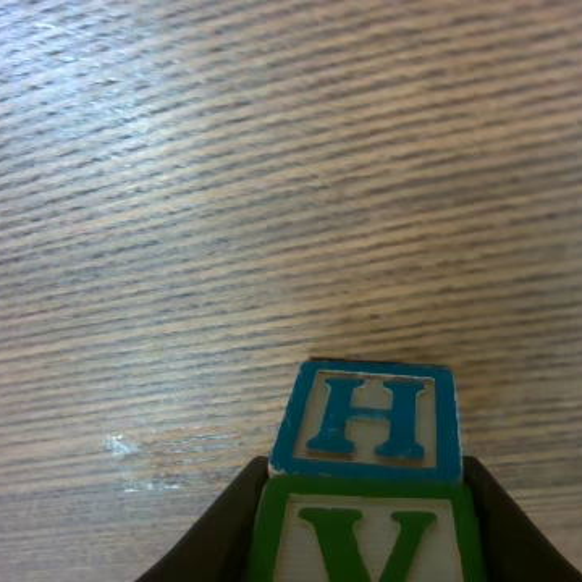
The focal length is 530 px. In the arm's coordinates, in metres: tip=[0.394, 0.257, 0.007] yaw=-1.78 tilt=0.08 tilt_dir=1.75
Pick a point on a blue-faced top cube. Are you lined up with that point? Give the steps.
Blue-faced top cube: at (372, 422)
Going straight down, the gripper lands at: (371, 415)
Error right in the image ≈ 0.001 m
Error up in the image ≈ 0.016 m
Image right, in the arm's axes = (cos(yaw), sin(yaw)) = (cos(-1.78), sin(-1.78)) = (-0.208, -0.978)
Image up, in the arm's axes = (-sin(yaw), cos(yaw)) = (0.978, -0.208)
Move = error right * image right + error up * image up = 0.001 * (-0.208, -0.978) + 0.016 * (0.978, -0.208) = (0.015, -0.004) m
Goal = tip + move = (0.394, 0.257) + (0.015, -0.004) = (0.409, 0.253) m
Length of the move = sqrt(0.015^2 + (-0.004)^2) = 0.016 m
Lined up (within 0.02 m)? 0.016 < 0.02, so yes
